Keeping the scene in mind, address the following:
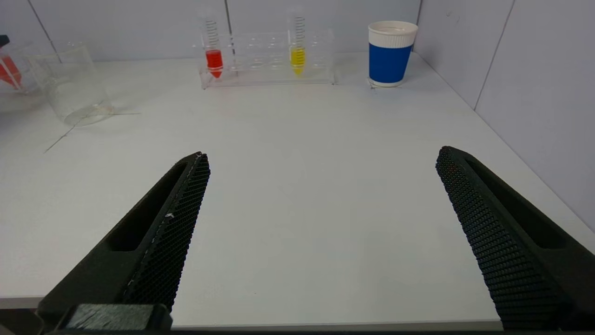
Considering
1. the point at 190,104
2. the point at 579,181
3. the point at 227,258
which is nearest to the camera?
the point at 227,258

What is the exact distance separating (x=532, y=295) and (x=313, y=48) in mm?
624

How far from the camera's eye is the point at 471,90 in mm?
452

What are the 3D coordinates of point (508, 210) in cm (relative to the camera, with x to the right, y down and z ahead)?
(6.4, 1.2, 9.2)

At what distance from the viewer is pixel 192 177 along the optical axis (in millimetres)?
108

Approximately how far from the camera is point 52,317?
6.2 centimetres

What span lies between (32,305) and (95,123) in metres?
0.297

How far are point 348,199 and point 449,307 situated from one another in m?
0.128

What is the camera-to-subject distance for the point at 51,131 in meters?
0.437

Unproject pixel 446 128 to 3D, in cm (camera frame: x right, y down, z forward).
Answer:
(19.9, -5.9, 41.0)

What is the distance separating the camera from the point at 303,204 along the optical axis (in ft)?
0.998

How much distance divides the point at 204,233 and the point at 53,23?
0.674m

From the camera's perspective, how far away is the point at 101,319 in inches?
2.36

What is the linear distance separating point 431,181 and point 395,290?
0.467ft

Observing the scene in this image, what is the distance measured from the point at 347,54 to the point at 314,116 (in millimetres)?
285

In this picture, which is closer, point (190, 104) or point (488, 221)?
point (488, 221)

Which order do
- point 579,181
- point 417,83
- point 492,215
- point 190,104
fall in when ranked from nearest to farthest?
point 492,215 < point 579,181 < point 190,104 < point 417,83

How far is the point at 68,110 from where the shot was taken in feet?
1.429

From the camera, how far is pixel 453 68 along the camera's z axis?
499 mm

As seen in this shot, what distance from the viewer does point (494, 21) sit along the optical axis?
393mm

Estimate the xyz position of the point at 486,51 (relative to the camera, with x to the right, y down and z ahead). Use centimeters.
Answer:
(25.7, -16.5, 41.4)

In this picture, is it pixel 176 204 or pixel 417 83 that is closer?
pixel 176 204

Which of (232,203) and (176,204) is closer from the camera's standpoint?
(176,204)
